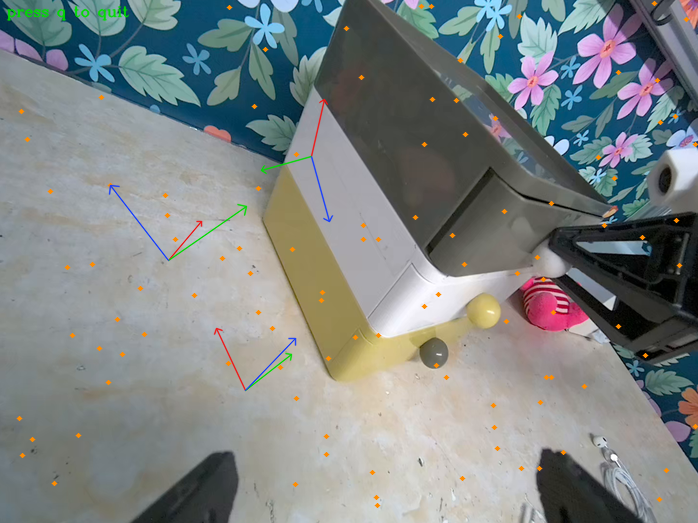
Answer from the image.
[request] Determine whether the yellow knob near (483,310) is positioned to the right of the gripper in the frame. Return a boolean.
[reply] True
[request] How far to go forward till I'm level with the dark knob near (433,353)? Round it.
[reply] 19 cm.
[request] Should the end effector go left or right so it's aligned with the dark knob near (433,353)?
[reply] Right.
